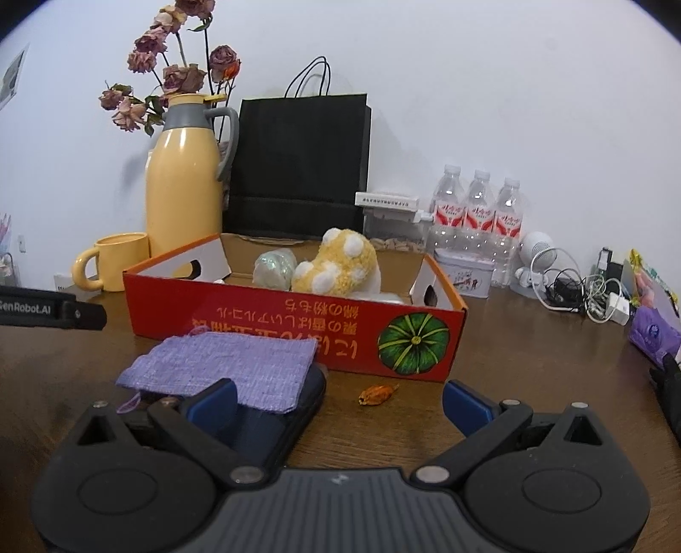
The z-distance from the camera to the tiny shrivelled orange scrap located at (376,395) is 23 centimetres.
The z-distance from the camera to the fluffy yellow plush toy located at (336,268) is 31 centimetres.
The z-distance from the camera to the spot at (293,249) is 46 centimetres.
The z-distance from the camera to the red printed cardboard box located at (271,322) is 26 centimetres.
